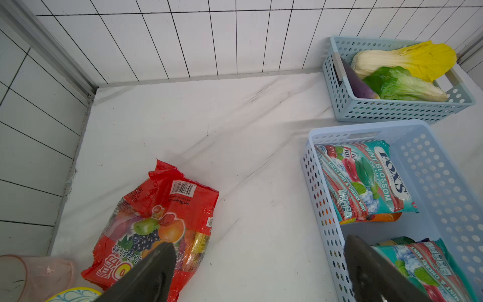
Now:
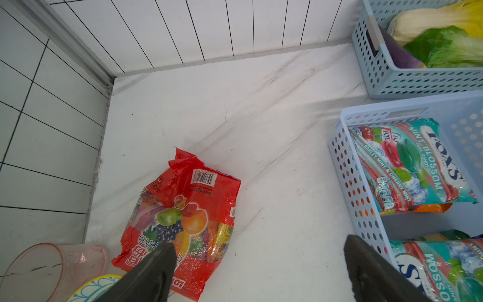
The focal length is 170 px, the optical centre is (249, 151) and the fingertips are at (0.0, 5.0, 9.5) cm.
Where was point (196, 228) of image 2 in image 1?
[173, 237]
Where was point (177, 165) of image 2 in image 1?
[157, 176]
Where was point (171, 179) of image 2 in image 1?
[150, 190]
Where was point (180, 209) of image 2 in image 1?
[158, 219]
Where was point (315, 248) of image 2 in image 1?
[286, 256]
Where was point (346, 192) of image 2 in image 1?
[315, 203]
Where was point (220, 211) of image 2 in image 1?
[198, 220]
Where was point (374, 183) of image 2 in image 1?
[336, 195]
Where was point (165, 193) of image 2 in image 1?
[143, 203]
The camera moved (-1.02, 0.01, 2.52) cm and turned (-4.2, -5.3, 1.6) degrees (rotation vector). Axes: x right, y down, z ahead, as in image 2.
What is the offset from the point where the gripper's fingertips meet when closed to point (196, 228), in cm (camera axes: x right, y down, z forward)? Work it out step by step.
Match in image 1: (173, 237)
Lens distortion: small
With the camera's turn undone = (173, 237) rotated by (4.2, 5.3, -1.6) degrees = (195, 221)
Shift in y = 221 - 228 = -7 px, too small to triangulate
Depth by eye ≈ 23.2 cm
Right of the camera ≈ -7.3 cm
Down from the camera ≈ 9.8 cm
Offset = (right, down, depth) - fingertips = (-7.3, 9.8, 23.2) - (0.0, 5.0, 9.5) = (-7.3, 4.8, 13.7) cm
Between the fingers? no
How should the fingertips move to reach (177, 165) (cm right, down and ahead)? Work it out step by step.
Match in image 1: (157, 176)
Lens distortion: small
With the camera's turn undone = (157, 176) rotated by (4.2, 5.3, -1.6) degrees = (178, 165)
Shift in x = 178 - 177 = 1 px, too small to triangulate
Depth by eye ≈ 26.6 cm
Right of the camera ≈ -11.4 cm
Down from the camera ≈ 2.0 cm
Offset = (right, down, depth) - fingertips = (-11.4, 2.0, 26.6) - (0.0, 5.0, 9.5) = (-11.4, -3.0, 17.1) cm
Between the fingers? no
